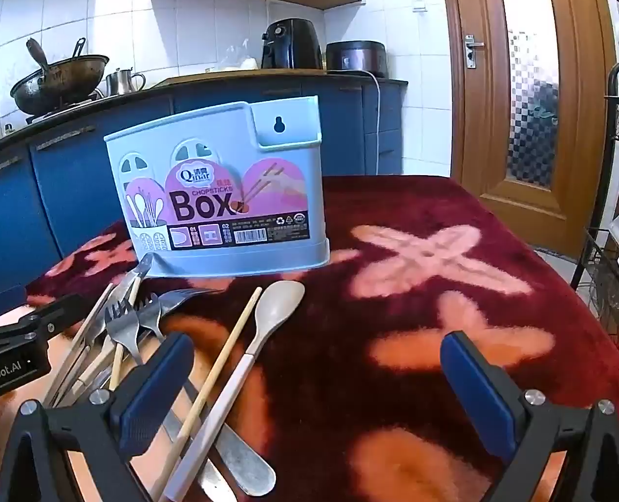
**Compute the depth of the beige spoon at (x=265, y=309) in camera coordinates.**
18.8 cm from the camera.

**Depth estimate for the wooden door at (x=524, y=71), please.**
Somewhere near 92.7 cm.

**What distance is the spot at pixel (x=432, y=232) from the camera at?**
The depth is 28.8 cm.

